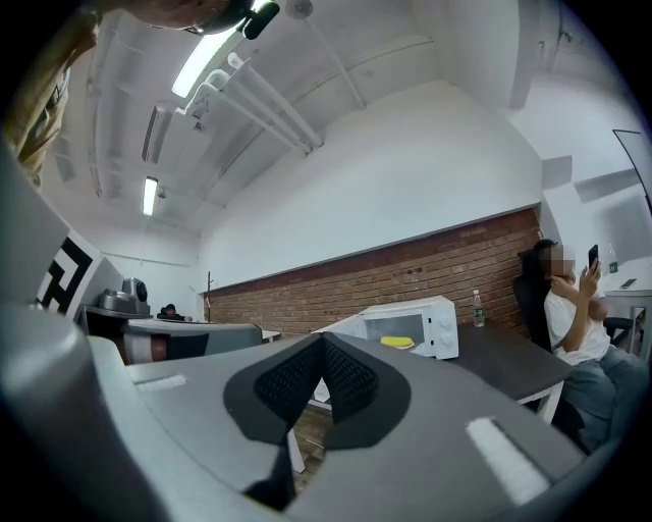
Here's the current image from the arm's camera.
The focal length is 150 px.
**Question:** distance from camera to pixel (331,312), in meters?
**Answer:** About 1.37 meters.

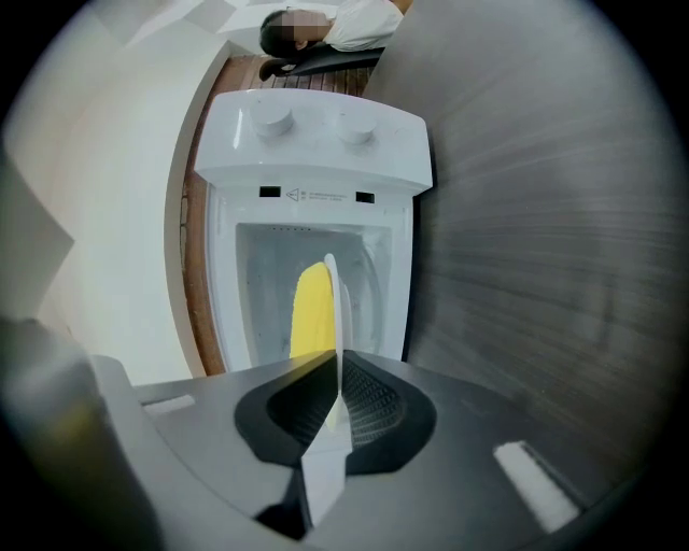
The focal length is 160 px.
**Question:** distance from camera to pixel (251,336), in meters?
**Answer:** About 0.18 meters.

